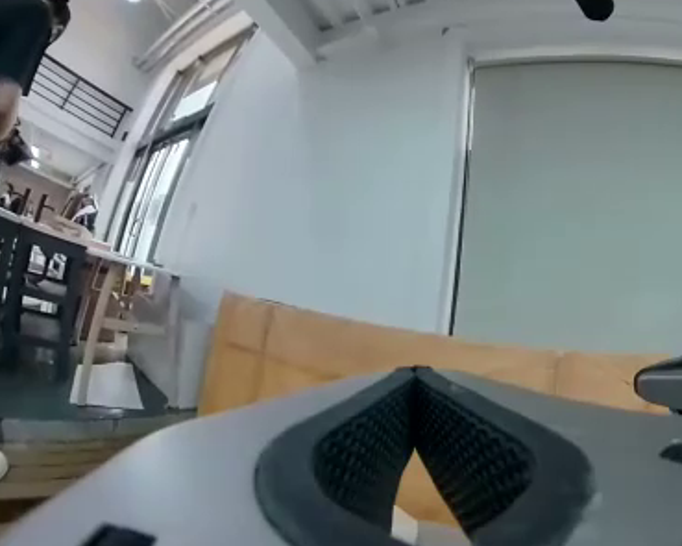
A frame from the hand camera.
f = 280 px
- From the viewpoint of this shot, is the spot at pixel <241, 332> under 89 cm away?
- no
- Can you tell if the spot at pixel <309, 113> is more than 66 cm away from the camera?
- yes
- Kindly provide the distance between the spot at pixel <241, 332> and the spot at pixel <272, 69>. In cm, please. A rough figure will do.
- Close to 209 cm.
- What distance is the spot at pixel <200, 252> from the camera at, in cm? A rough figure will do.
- I'd estimate 193 cm.
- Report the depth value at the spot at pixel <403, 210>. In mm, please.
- Roughly 1145 mm.
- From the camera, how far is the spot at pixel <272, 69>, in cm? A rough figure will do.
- It's about 205 cm away.
